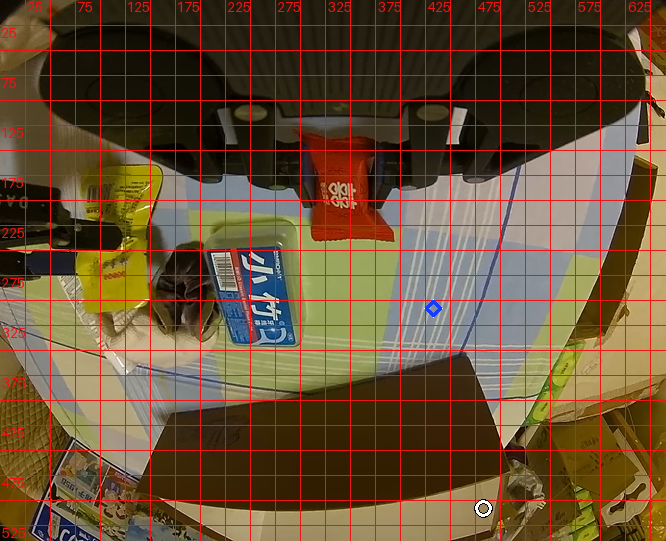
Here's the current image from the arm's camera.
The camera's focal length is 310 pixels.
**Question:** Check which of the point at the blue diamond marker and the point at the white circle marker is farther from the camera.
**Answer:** The point at the white circle marker is further.

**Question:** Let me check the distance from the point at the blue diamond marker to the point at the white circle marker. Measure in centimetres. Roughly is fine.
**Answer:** It comes to 31 centimeters.

